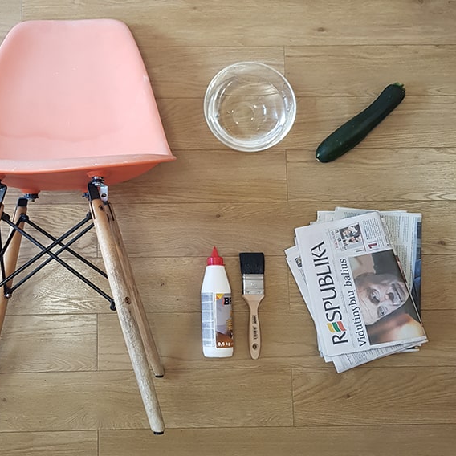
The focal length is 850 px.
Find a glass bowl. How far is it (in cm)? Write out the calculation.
Pixel: (250, 106)
Edge pixels: (205, 93), (294, 120)
Size in the image = sqrt((294 - 205)^2 + (120 - 93)^2) = 93 px
Actual size ≈ 18.4 cm
Distance from the camera = focal length * actual size / size in the image = 850 * 18.4 / 93 = 168.2 cm
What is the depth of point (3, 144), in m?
1.492
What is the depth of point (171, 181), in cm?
168.0
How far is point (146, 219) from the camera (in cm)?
167.1
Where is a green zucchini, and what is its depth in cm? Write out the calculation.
Pixel: (360, 124)
Edge pixels: (318, 160), (404, 87)
Size in the image = sqrt((404 - 318)^2 + (160 - 87)^2) = 113 px
Actual size ≈ 22.2 cm
Distance from the camera = focal length * actual size / size in the image = 850 * 22.2 / 113 = 167.0 cm
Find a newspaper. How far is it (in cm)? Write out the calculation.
Pixel: (343, 290)
Edge pixels: (346, 208), (368, 360)
Size in the image = sqrt((368 - 346)^2 + (360 - 208)^2) = 154 px
Actual size ≈ 29.9 cm
Distance from the camera = focal length * actual size / size in the image = 850 * 29.9 / 154 = 165.0 cm
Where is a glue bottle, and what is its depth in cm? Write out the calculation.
Pixel: (216, 310)
Edge pixels: (214, 247), (217, 357)
Size in the image = sqrt((217 - 214)^2 + (357 - 247)^2) = 110 px
Actual size ≈ 20.8 cm
Distance from the camera = focal length * actual size / size in the image = 850 * 20.8 / 110 = 160.7 cm
